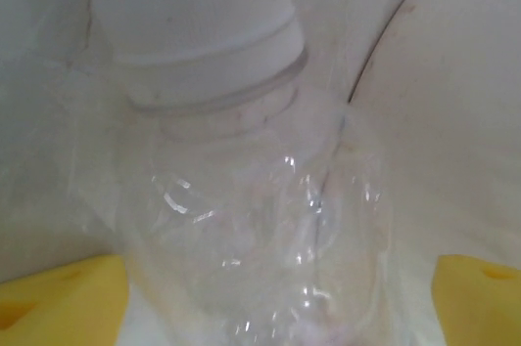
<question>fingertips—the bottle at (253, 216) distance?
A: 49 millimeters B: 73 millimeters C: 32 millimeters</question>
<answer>C</answer>
